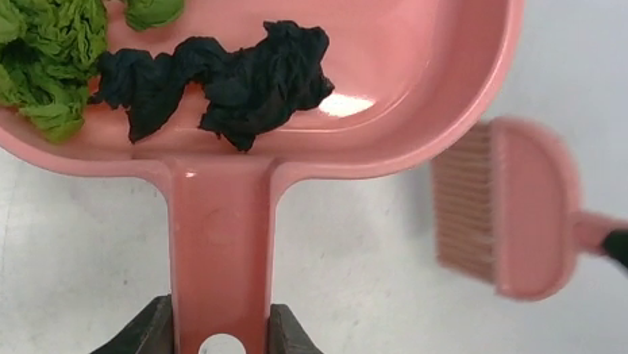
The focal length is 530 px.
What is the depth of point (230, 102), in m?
0.136
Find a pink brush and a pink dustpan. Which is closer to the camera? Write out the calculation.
Pink brush: pixel (515, 229), depth ≈ 32.6 cm
Pink dustpan: pixel (415, 2), depth ≈ 14.5 cm
Compare the depths: 14.5 < 32.6
Answer: pink dustpan
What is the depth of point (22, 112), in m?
0.133
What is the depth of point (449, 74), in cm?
14.1
